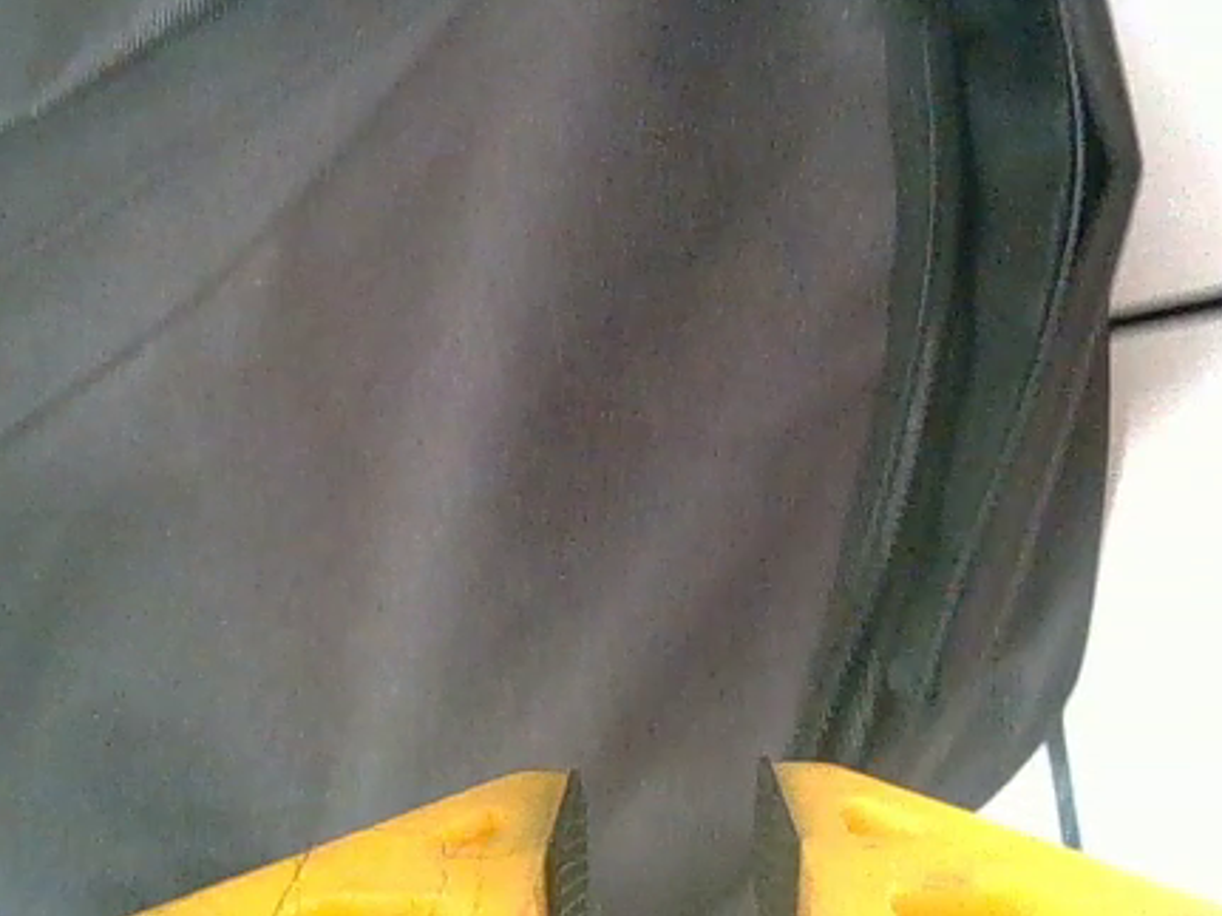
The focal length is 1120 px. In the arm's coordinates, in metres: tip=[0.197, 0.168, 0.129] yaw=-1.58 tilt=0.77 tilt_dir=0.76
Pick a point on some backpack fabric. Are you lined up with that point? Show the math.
Backpack fabric: pixel (449, 344)
Where the gripper would land if lowered vertically: (1042, 647)
Offset right in the picture ≈ -0.096 m
Offset up in the picture ≈ 0.054 m
Picture right, in the arm's axes = (cos(yaw), sin(yaw)) = (cos(-1.58), sin(-1.58)) = (-0.009, -1.000)
Picture up, in the arm's axes = (-sin(yaw), cos(yaw)) = (1.000, -0.009)
Move = offset right × picture right + offset up × picture up = -0.096 × (-0.009, -1.000) + 0.054 × (1.000, -0.009) = (0.055, 0.096) m
Target = tip + move = (0.197, 0.168) + (0.055, 0.096) = (0.252, 0.264) m
Length of the move = √(0.055² + 0.096²) = 0.111 m
Lined up (within 0.02 m)? 0.111 ≥ 0.02, so no
